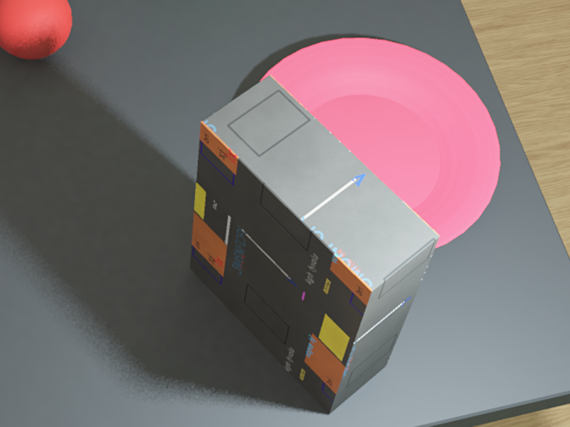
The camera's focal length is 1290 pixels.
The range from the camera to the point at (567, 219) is 184.1 centimeters.
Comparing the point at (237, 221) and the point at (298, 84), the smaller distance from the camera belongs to the point at (237, 221).
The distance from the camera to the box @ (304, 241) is 83.5 centimeters.
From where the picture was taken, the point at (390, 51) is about 113.6 centimeters away.
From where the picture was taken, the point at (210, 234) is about 95.4 centimeters away.
